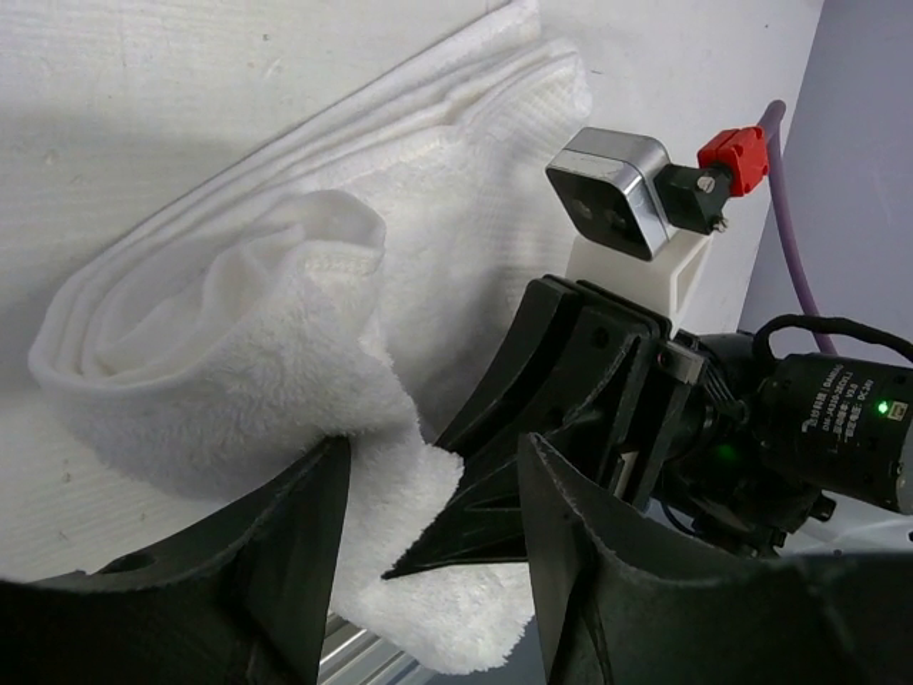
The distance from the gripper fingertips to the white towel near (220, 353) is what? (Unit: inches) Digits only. 2.3
